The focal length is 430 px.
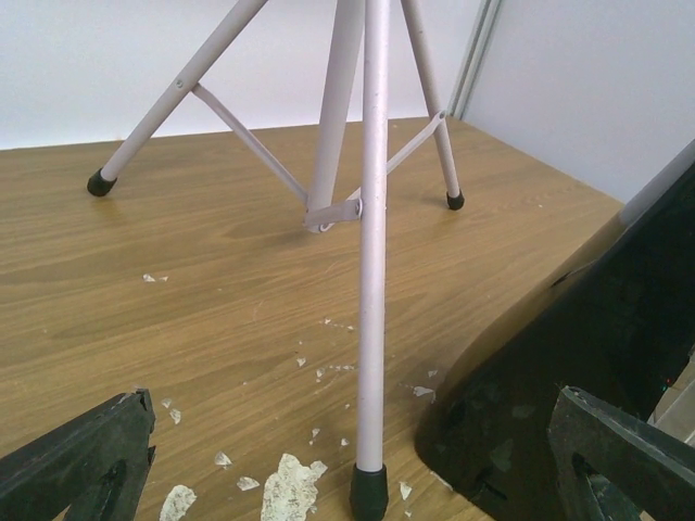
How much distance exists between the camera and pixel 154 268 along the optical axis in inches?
13.25

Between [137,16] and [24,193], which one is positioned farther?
[137,16]

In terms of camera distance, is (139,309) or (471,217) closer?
(139,309)

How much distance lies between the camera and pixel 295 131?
616 millimetres

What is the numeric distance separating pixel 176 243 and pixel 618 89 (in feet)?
2.206

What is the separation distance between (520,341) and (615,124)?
24.93 inches

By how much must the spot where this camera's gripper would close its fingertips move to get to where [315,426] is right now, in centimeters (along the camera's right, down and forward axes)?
(-1.9, 6.2, 15.8)

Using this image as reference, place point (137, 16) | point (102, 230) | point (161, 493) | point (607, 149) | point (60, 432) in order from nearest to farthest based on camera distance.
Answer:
point (60, 432) → point (161, 493) → point (102, 230) → point (137, 16) → point (607, 149)

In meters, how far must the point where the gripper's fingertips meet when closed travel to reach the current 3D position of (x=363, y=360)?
0.116

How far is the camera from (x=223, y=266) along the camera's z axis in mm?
353

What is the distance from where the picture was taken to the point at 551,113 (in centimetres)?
72.9

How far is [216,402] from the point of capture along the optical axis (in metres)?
0.254

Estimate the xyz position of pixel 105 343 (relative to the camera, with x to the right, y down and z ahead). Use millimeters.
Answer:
(-155, 51, 273)

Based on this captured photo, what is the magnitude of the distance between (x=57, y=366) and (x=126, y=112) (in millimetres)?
364

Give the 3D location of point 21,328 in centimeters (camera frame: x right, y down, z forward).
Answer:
(-20.8, 4.1, 27.0)

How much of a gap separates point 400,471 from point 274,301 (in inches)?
6.07

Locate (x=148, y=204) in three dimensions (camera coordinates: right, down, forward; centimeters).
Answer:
(-18.9, -5.8, 40.5)

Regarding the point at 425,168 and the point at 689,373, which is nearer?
the point at 689,373

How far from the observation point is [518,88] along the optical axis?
76.5cm

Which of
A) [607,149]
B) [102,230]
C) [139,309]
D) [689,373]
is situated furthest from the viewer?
[607,149]

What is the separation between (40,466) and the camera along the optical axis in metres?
0.063

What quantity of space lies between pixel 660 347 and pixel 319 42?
589 millimetres

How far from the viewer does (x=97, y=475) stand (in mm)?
76

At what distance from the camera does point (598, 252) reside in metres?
0.167

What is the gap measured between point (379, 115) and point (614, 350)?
14.8cm

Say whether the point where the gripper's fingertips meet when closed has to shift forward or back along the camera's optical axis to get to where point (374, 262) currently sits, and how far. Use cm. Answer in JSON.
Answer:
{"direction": "forward", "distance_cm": 11.5}

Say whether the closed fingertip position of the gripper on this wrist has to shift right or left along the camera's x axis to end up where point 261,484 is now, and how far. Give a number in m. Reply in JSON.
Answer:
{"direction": "left", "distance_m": 0.045}
